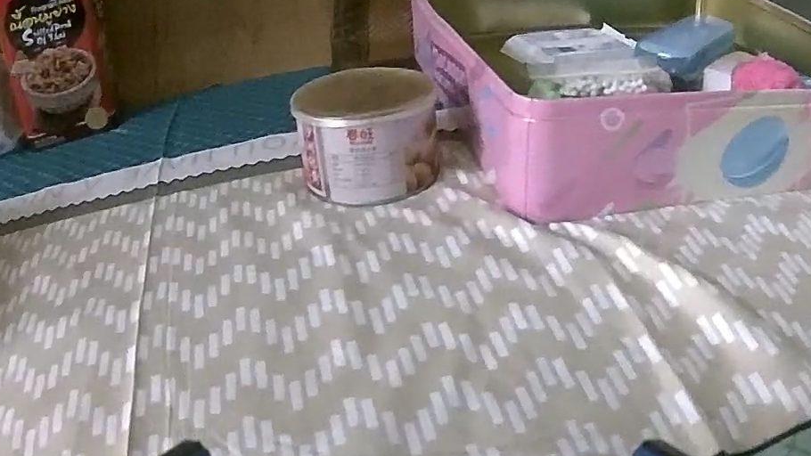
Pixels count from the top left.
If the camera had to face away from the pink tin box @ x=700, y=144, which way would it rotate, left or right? left
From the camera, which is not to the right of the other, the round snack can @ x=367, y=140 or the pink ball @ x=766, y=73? the round snack can
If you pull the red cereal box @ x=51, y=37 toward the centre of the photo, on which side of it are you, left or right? right
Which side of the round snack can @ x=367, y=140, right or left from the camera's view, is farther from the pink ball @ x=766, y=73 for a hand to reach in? left
